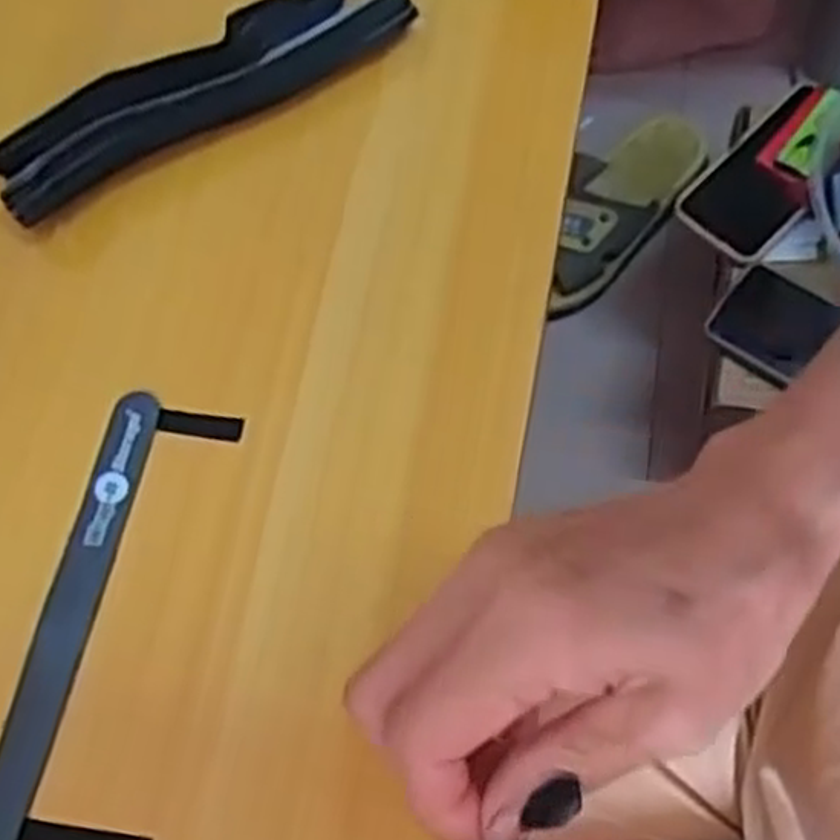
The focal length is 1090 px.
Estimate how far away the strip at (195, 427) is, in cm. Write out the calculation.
Opposite edges: (158, 420), (243, 431)
Physical span ≈ 3.5 cm
Apparent span = √((243 − 158)² + (431 − 420)²) = 86 px
Distance = focal length × physical span / apparent span = 1090 × 3.5 / 86 = 44.4 cm
